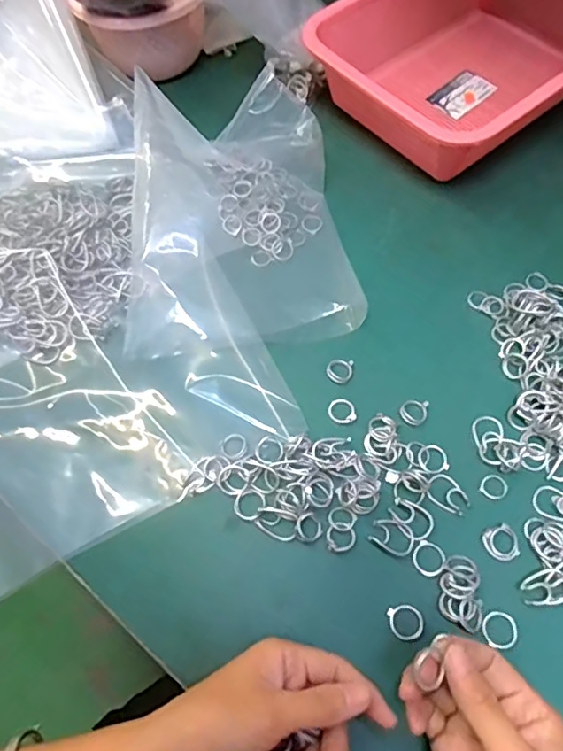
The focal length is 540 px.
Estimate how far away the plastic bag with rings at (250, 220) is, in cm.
48.1
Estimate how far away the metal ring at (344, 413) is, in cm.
42.3
